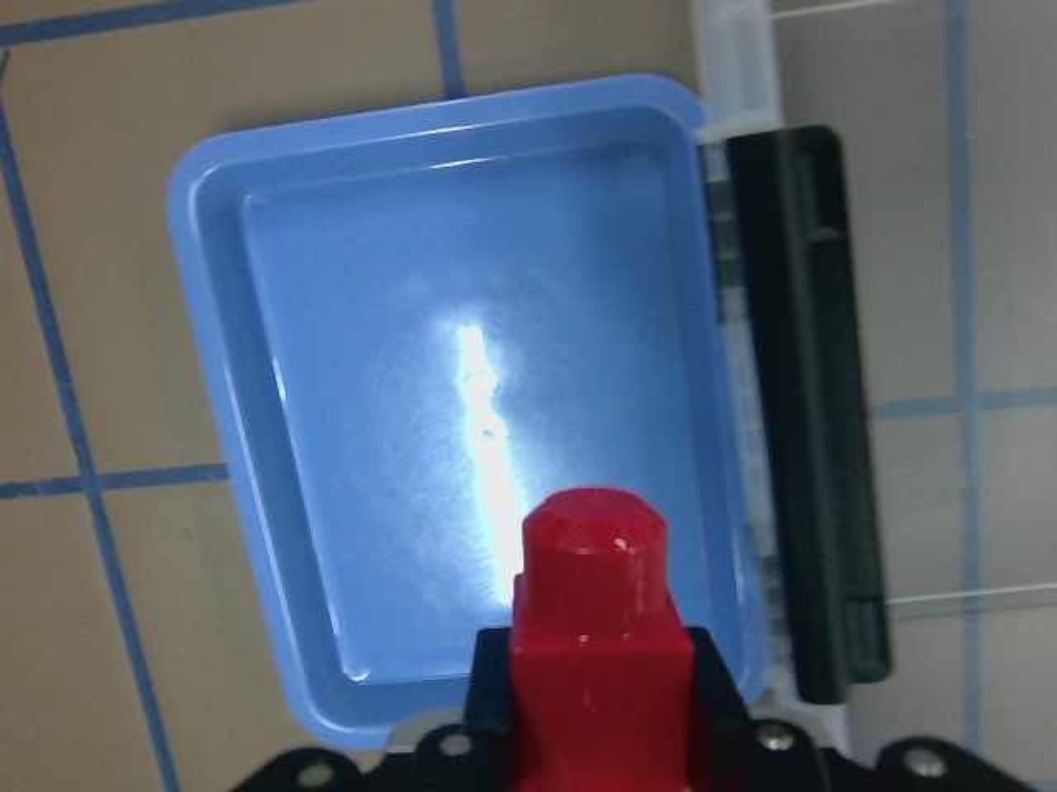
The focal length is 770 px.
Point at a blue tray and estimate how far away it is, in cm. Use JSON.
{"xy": [332, 330], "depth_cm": 38.0}
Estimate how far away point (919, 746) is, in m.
0.107
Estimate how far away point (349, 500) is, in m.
0.402
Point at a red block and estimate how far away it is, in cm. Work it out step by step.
Pixel: (595, 634)
Endpoints: (509, 639), (691, 639)
Apparent size = 691 - 509 = 182 px
True size ≈ 3.1 cm
Distance from the camera = focal length × true size / apparent size = 770 × 3.1 / 182 = 13.1 cm
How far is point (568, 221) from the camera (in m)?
0.367
